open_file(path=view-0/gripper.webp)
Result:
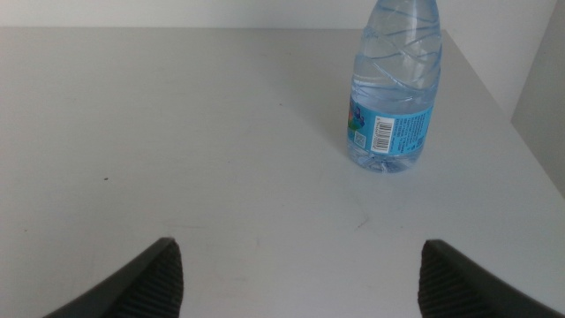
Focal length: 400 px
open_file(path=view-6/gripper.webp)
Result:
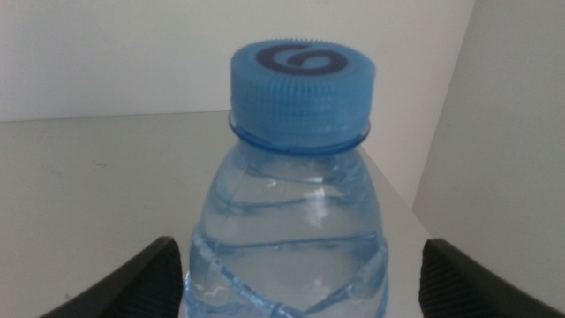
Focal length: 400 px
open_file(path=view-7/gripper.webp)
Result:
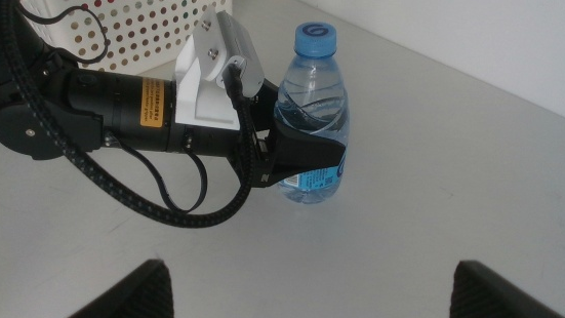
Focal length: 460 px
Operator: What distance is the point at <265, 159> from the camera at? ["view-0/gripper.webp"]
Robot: 0.36 m, roughly.
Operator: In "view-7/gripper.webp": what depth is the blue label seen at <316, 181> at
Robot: About 0.43 m.
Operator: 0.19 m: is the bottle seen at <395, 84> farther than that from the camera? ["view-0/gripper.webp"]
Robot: Yes
